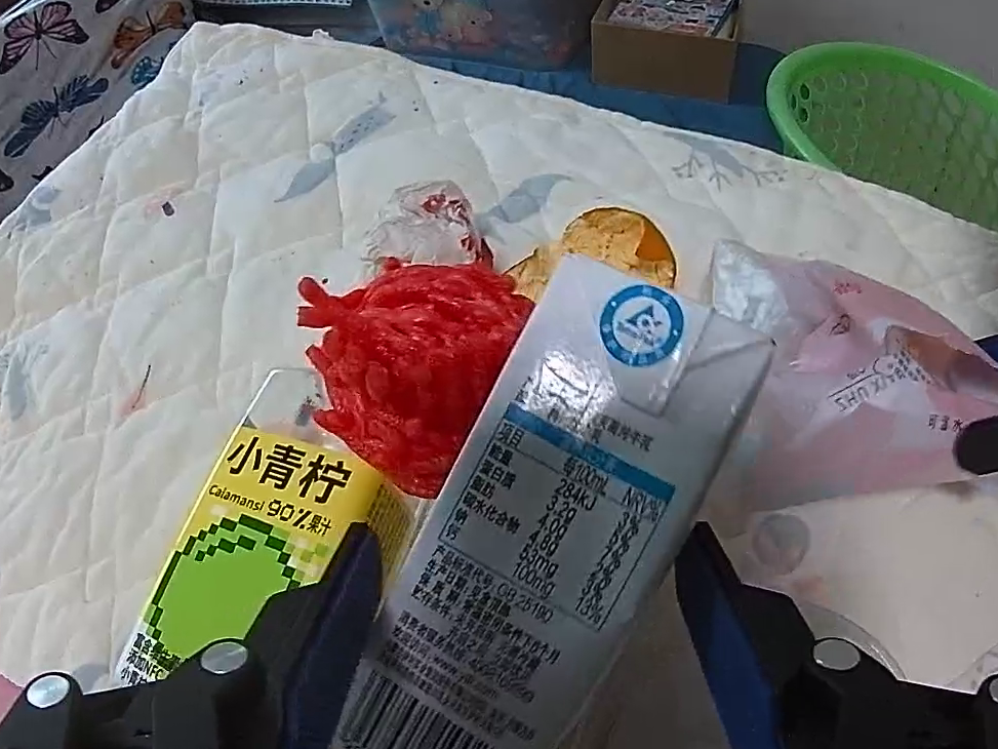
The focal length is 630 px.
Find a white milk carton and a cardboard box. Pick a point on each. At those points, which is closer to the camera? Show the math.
White milk carton: pixel (614, 411), depth ≈ 9.9 cm
Cardboard box: pixel (626, 54), depth ≈ 81.2 cm
Comparison: 9.9 < 81.2
Closer to the camera: white milk carton
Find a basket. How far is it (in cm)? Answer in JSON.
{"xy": [899, 120], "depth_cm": 44.5}
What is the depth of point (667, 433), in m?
0.097
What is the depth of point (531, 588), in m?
0.098
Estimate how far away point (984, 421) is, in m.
0.135
